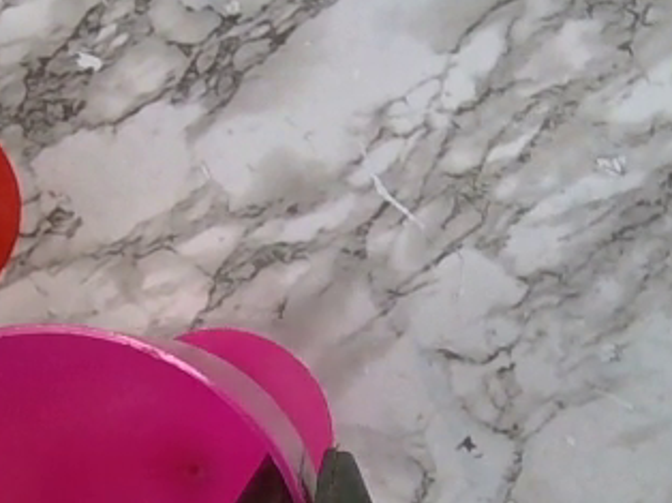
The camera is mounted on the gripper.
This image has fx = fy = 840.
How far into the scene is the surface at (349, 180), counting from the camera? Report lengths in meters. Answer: It's roughly 0.311 meters from the lens.
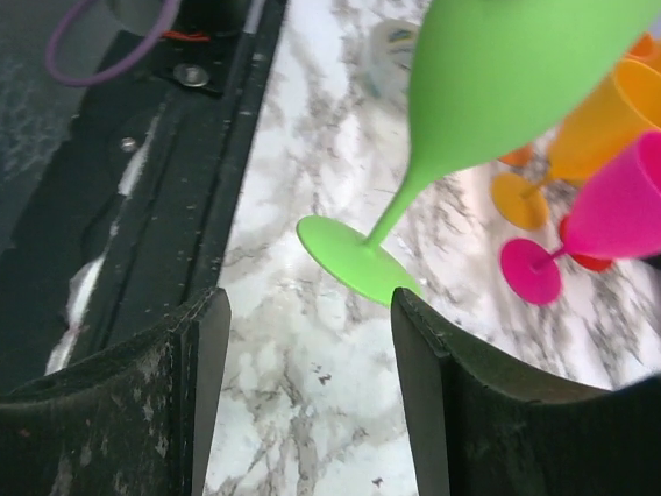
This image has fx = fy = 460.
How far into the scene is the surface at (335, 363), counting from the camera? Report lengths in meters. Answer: It's roughly 0.353 meters from the lens.
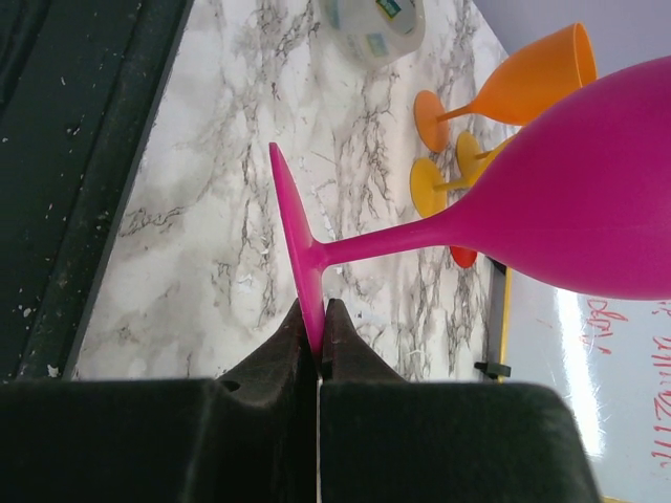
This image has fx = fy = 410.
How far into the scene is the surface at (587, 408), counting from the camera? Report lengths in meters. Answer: It's roughly 0.484 meters from the lens.
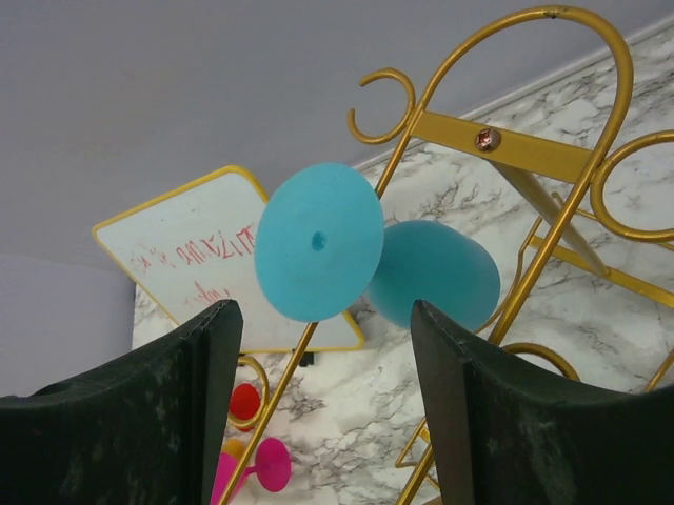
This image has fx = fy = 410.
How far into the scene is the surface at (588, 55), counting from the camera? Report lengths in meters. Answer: It's roughly 0.457 meters from the lens.
